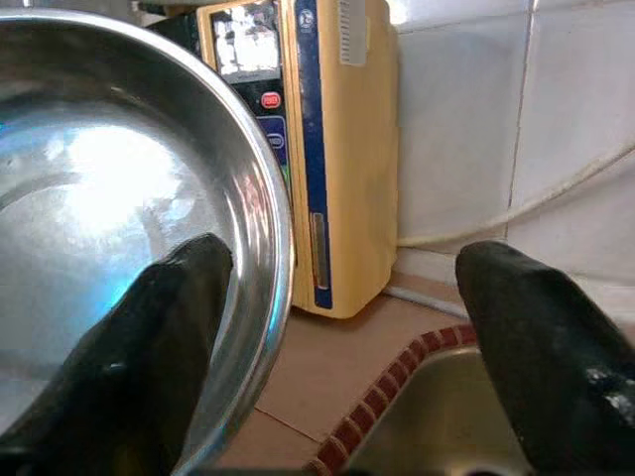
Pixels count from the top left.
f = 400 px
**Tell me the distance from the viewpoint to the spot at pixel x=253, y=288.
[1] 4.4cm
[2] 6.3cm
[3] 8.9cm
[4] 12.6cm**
4

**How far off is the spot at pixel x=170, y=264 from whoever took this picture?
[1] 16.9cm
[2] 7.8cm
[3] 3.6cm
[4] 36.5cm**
2

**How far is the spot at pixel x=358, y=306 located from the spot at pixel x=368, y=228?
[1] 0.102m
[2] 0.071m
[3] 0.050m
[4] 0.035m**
2

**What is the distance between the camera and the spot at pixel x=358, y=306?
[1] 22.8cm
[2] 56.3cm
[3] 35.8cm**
3

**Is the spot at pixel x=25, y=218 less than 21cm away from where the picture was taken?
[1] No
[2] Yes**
2

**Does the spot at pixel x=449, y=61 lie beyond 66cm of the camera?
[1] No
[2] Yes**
1

